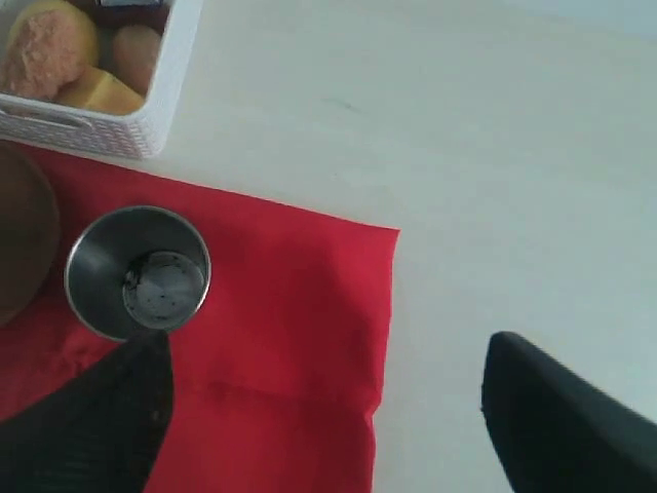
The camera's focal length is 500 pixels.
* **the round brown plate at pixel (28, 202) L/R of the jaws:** Left
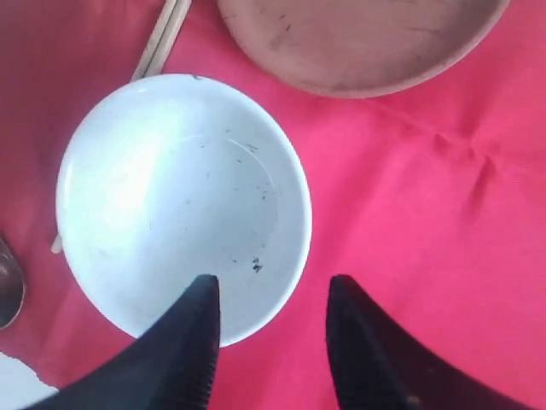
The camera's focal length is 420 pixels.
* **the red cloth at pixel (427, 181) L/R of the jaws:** Right
